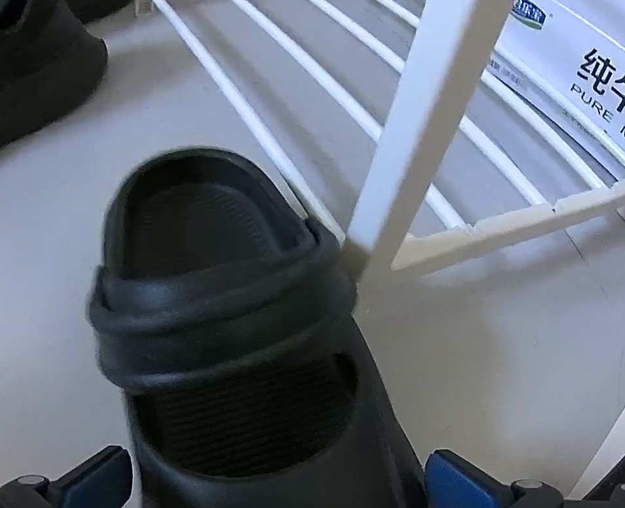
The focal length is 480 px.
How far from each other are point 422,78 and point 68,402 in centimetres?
20.5

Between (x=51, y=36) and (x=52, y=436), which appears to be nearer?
(x=52, y=436)

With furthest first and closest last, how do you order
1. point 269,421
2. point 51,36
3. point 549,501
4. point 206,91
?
point 206,91, point 51,36, point 269,421, point 549,501

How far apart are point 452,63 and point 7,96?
0.999ft

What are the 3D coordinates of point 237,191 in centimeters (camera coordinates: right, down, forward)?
(-3.1, -2.6, 19.9)

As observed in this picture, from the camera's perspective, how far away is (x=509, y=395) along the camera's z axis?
0.23m

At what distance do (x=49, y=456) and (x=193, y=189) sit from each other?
140 mm

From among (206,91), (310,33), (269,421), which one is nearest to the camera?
(269,421)

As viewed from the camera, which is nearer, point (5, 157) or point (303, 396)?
point (303, 396)

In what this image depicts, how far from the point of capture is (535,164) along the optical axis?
1.123ft

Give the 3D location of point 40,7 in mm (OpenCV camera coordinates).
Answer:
(-185, -186, 273)

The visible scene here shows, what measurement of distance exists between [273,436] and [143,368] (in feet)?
0.13

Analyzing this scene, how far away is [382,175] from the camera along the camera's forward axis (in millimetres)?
167

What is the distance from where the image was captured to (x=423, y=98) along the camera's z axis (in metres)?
0.14

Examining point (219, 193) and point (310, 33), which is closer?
point (219, 193)

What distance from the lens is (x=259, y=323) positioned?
126mm

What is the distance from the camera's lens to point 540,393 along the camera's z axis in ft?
0.75

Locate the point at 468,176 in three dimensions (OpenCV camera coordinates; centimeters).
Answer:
(10.8, -5.6, 32.4)

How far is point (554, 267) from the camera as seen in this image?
28.3 centimetres

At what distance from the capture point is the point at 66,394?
0.21 metres

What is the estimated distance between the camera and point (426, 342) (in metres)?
0.24

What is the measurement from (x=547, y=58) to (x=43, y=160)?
0.41m

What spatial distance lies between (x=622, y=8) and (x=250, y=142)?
304 mm
